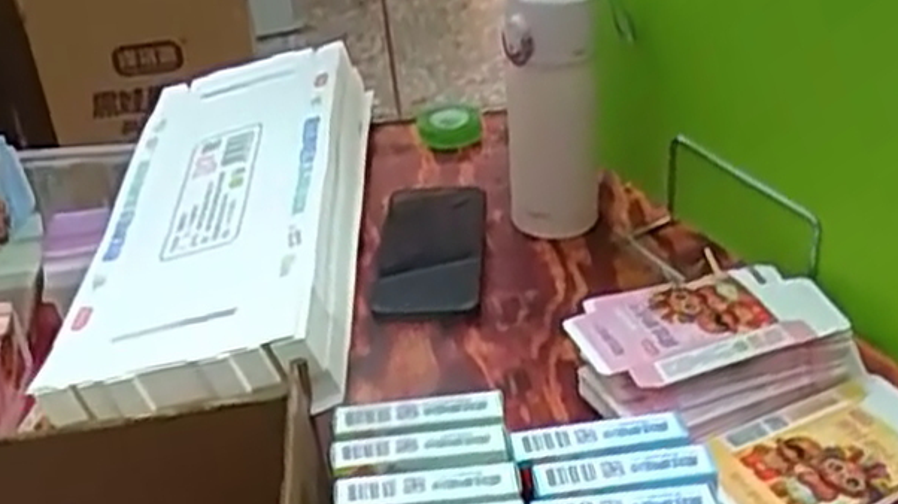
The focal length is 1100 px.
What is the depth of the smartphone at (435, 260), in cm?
83.6
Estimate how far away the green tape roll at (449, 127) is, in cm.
99.1
